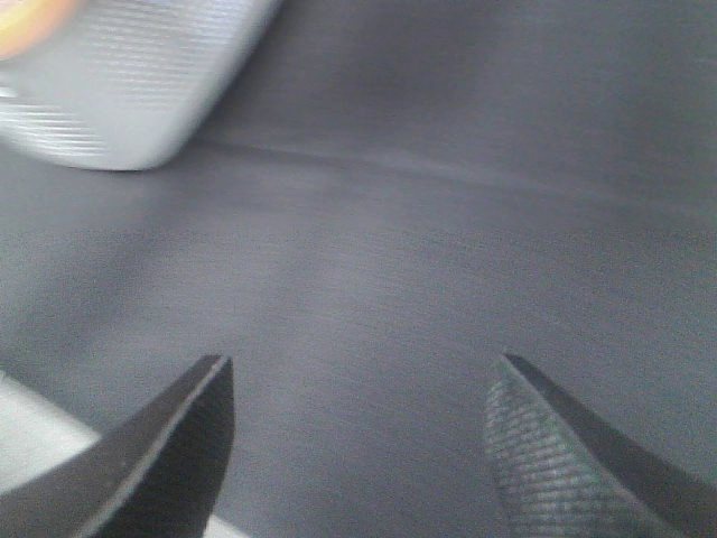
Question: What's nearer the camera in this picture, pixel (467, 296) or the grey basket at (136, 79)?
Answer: pixel (467, 296)

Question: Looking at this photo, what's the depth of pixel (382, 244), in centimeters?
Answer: 43.4 centimeters

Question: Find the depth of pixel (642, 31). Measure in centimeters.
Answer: 46.2 centimeters

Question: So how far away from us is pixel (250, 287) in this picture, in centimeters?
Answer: 45.4 centimeters

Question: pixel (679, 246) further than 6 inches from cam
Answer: yes

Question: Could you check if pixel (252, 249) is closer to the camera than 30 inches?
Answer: yes

